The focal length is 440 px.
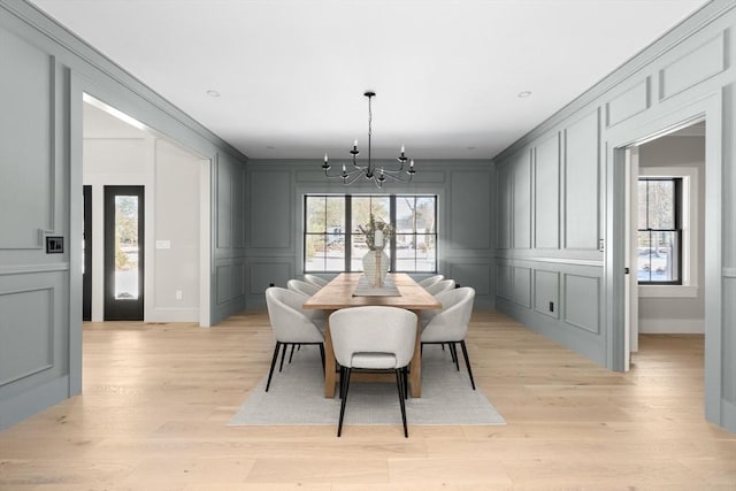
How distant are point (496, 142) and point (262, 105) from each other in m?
3.54

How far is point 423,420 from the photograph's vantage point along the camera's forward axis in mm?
2824

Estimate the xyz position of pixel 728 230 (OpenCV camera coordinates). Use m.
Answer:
(2.23, -0.09, 2.73)

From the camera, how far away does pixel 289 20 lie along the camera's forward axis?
3.08 m

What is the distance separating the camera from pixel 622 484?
82.0 inches

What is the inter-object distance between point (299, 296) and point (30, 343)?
6.46 feet

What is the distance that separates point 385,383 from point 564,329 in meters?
2.57

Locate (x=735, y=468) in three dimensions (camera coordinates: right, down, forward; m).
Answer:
(1.85, 1.12, 2.22)

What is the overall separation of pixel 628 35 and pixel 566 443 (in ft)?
9.55

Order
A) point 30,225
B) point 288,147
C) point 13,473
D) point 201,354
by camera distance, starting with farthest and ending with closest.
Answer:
point 288,147 → point 201,354 → point 30,225 → point 13,473

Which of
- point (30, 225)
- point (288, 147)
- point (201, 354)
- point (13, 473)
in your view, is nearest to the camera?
point (13, 473)

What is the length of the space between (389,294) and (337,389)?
831 millimetres

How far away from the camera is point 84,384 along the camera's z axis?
3.55 m

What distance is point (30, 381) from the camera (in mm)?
2877

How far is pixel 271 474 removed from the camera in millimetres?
2176

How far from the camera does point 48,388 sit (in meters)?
3.03

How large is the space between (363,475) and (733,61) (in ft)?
10.6

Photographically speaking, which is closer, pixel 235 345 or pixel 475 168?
pixel 235 345

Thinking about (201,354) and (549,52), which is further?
(201,354)

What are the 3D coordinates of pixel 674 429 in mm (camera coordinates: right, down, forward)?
(1881, 1129, 2709)

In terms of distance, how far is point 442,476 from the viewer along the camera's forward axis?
2156mm

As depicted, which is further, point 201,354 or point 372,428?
point 201,354

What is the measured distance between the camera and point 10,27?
2756 mm
